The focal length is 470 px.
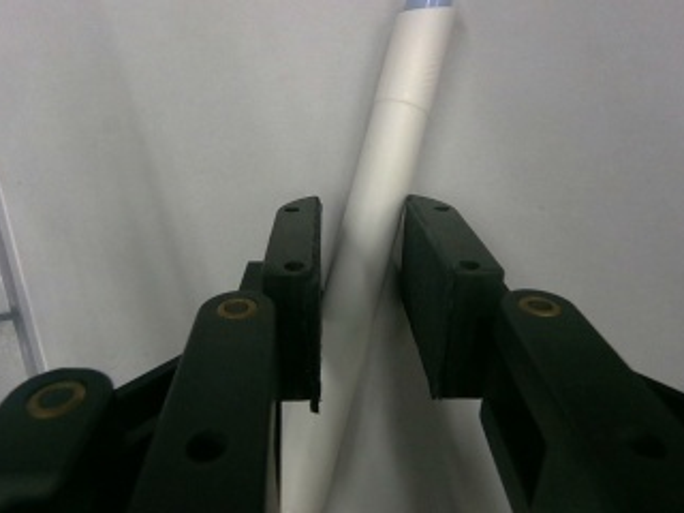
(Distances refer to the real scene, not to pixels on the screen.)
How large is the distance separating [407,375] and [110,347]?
74 mm

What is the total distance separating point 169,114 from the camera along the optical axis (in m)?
0.114

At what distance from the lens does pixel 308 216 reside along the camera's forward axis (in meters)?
0.091

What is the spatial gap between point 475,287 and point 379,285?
0.095 feet

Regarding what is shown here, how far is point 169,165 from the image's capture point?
0.373 ft

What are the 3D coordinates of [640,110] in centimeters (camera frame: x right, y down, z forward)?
(7.1, -3.5, 11.2)

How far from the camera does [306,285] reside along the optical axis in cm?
7.5

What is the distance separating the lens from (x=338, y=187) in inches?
4.43

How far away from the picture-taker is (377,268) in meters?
0.097

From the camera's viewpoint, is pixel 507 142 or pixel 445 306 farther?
pixel 507 142

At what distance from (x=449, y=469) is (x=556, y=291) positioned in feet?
0.163

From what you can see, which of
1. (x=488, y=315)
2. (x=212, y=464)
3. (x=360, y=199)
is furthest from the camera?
(x=360, y=199)

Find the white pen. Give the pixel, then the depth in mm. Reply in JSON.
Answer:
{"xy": [381, 191], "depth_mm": 103}

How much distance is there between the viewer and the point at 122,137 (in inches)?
4.49

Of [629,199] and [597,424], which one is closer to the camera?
[597,424]

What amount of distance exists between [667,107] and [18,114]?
0.160 m

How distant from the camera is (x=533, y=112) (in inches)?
4.41

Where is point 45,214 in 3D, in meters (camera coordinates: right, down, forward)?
(-0.074, -0.010, 0.114)
